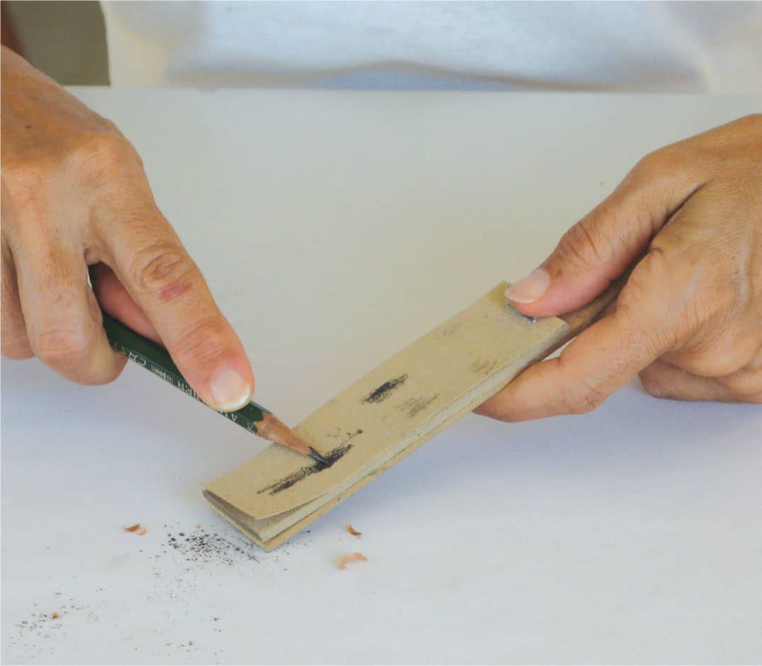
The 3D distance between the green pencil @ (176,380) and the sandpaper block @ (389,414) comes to 0.060 m.
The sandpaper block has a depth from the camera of 0.388 m.
